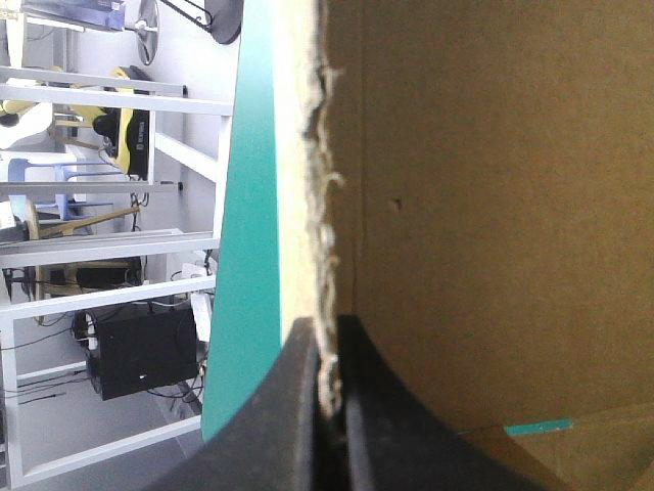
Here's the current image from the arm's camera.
- How much more distant from the viewpoint is the surface at (x=263, y=342) than the surface at (x=312, y=406) in m? Number only.
= 0.47
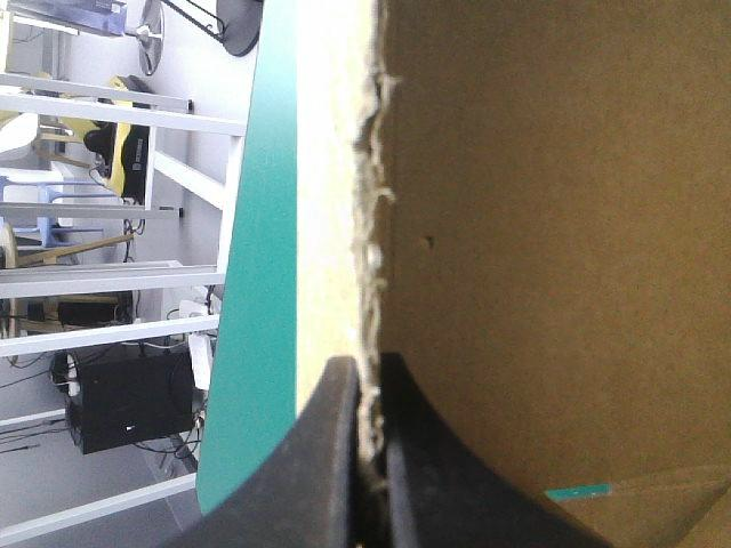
- How much more distant from the viewpoint is the surface at (x=190, y=339) than the surface at (x=243, y=204) in m? Number only.
= 2.00
